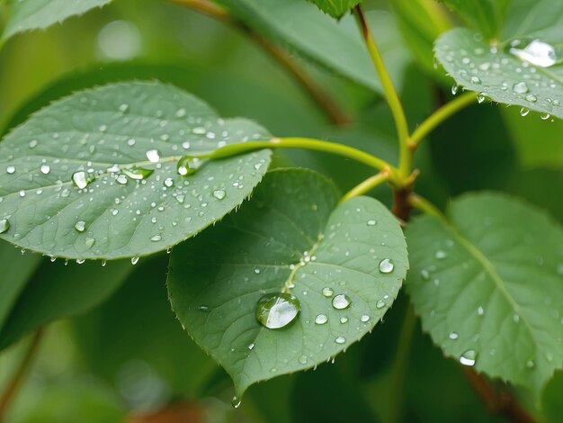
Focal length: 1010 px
Question: Would a 0.018 m slot accommodate the green leaf near column 289, row 265 widthwise?
Answer: no

Question: To grasp the green stem near column 308, row 145, what opening width is needed?
Answer: 0.002 m

Question: how long is the green stem near column 308, row 145
Answer: 0.035 m

Question: I want to know how far the green stem near column 308, row 145 is from the camera.
Answer: 0.181 m

Question: Which is farther away in this picture, the dew drop on leaf near column 277, row 310 or the small water bead near column 536, row 52?
Answer: the small water bead

